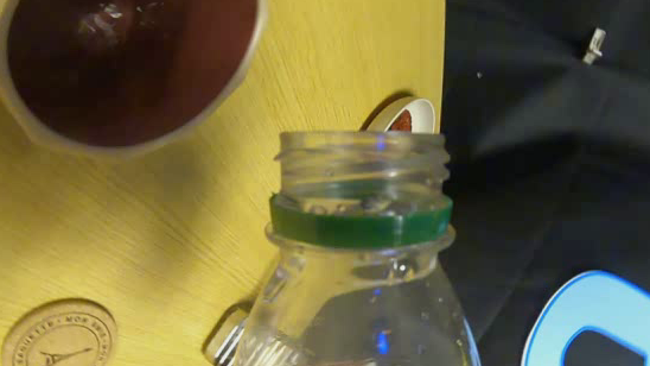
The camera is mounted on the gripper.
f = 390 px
[request] distance from camera to the round coaster near column 59, row 346? (Unit: centimeters) Round it. Return JSON.
[reply] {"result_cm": 21}
[request] Which is the far one, the point at column 550, row 151 or the point at column 490, row 349? Return JSON.
[reply] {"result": "point at column 550, row 151"}
[request] Say how far the round coaster near column 59, row 346 is from the point at column 172, row 213. (Unit: centimeters) Round it. Return JSON.
[reply] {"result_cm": 15}
[request] From the camera's viewpoint, is the point at column 543, row 94 closer in than the point at column 483, row 260? Return JSON.
[reply] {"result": false}
